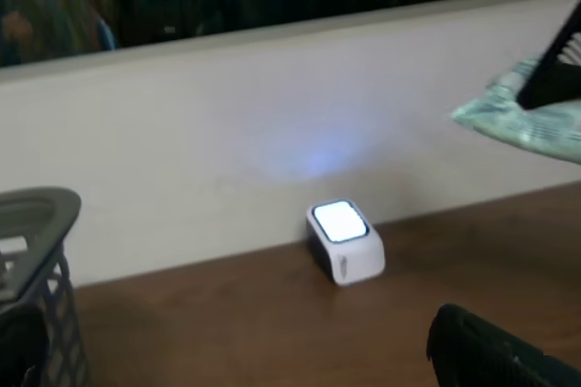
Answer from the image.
To reach the pale green packet at [568, 130], the hand has to go right.
Counting only the direction the gripper points, the pale green packet at [568, 130] is ahead of the jaw tips by 212 mm.
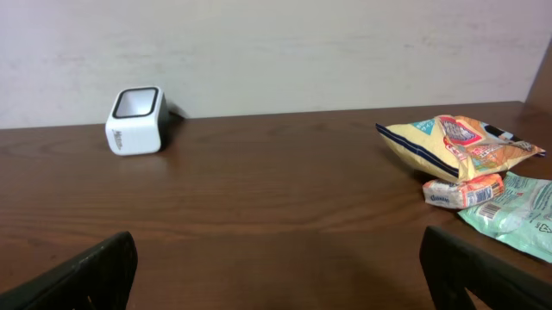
To reach the pale green packet at [512, 218], the hand has to go right.
Counting only the direction the gripper points, the pale green packet at [512, 218] is ahead of the jaw tips by 172 mm.
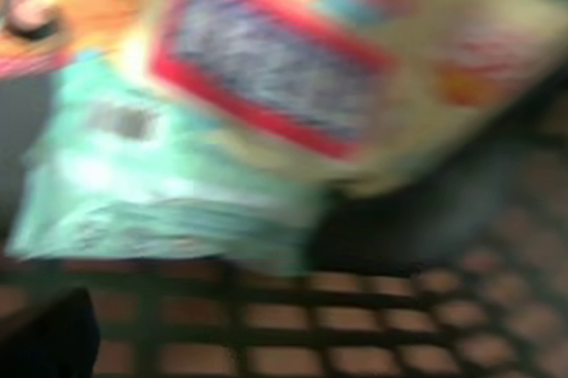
To reach the pale green packet at [139, 192], the hand has to go left.
Counting only the direction the gripper points, the pale green packet at [139, 192] is ahead of the jaw tips by 106 mm.
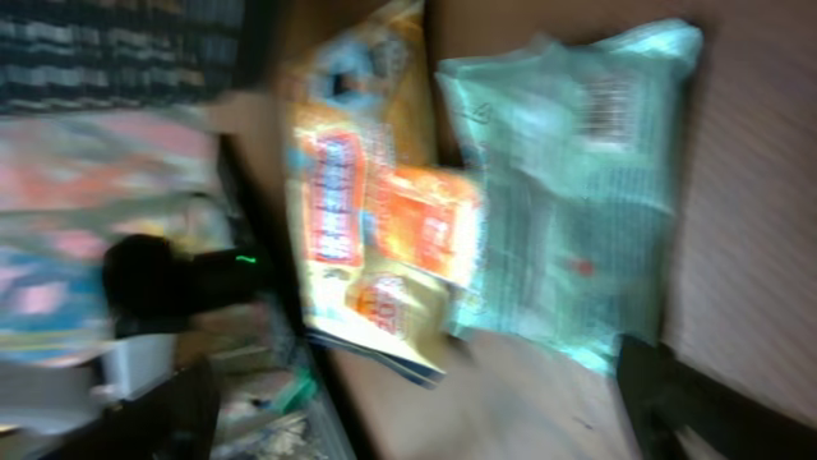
To reach the pale green packet at [563, 110], the hand has to go right.
Counting only the direction the gripper points, the pale green packet at [563, 110] is ahead of the jaw tips by 92 mm.
